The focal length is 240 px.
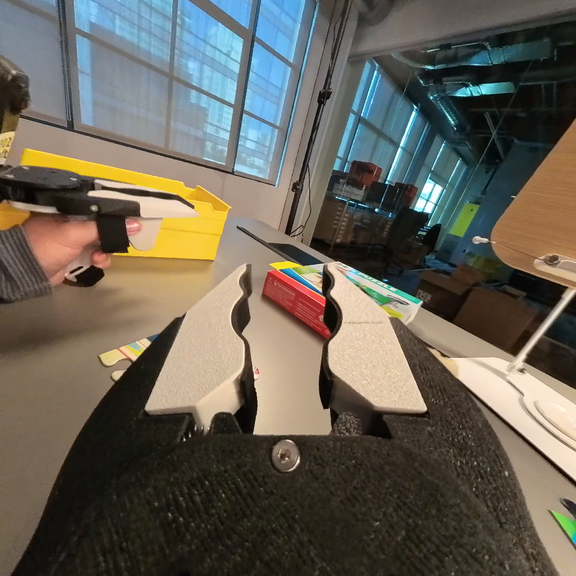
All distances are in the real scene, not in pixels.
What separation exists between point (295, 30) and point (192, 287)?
153.30 inches

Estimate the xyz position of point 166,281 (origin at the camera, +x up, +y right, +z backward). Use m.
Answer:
(0.009, -0.170, -0.338)

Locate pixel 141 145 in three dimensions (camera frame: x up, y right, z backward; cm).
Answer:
(141.6, -144.9, -239.4)

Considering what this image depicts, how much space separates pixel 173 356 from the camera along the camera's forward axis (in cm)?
7.7

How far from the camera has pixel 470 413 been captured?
2.41 inches

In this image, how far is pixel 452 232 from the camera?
14.788ft

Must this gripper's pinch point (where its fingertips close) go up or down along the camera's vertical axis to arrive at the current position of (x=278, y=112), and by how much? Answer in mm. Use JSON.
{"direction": "up", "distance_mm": 2268}

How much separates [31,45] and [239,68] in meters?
1.720

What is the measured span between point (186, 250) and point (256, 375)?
10.97 inches

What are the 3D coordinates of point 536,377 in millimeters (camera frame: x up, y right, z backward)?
(-138, 381, -370)

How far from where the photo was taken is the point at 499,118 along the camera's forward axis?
149.80 inches

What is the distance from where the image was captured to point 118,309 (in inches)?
10.21

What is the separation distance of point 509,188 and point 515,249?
4.943 metres

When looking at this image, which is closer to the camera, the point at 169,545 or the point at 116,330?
the point at 169,545

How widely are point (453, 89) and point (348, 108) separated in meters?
1.736

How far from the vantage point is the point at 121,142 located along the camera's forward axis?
228.4cm

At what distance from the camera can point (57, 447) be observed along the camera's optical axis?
139mm

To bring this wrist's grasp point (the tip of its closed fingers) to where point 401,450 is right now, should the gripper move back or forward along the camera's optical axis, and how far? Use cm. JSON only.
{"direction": "back", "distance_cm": 10.2}

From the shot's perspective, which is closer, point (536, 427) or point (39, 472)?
point (39, 472)

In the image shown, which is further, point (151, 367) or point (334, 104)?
point (334, 104)

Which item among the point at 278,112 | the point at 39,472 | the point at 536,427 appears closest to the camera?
the point at 39,472

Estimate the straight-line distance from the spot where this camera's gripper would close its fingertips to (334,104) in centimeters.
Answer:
391.7

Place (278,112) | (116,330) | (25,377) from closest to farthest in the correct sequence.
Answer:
1. (25,377)
2. (116,330)
3. (278,112)

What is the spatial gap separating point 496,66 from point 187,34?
11.646ft

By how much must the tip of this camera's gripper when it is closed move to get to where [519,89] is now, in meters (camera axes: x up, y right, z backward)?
(2.630, 3.074, -3.061)

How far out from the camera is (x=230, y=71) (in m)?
2.601

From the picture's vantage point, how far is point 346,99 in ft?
10.487
